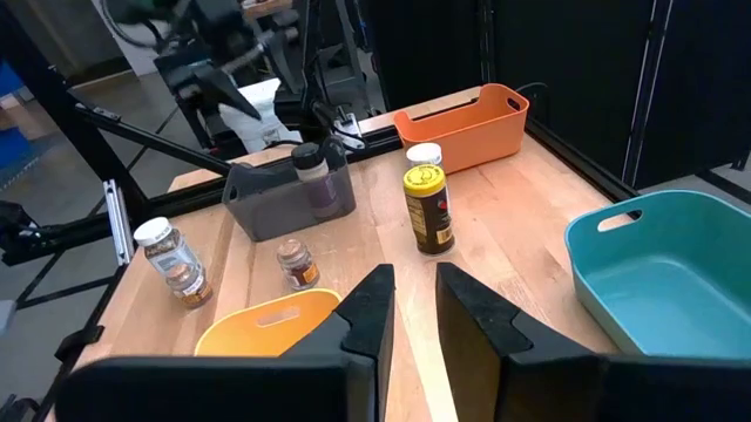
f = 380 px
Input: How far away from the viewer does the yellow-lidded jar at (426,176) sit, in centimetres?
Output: 43.4
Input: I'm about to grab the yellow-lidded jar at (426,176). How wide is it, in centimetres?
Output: 4.4
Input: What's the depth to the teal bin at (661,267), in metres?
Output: 0.384
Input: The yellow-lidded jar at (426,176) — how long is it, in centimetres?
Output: 11.4
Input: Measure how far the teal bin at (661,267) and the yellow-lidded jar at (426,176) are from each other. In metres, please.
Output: 0.259
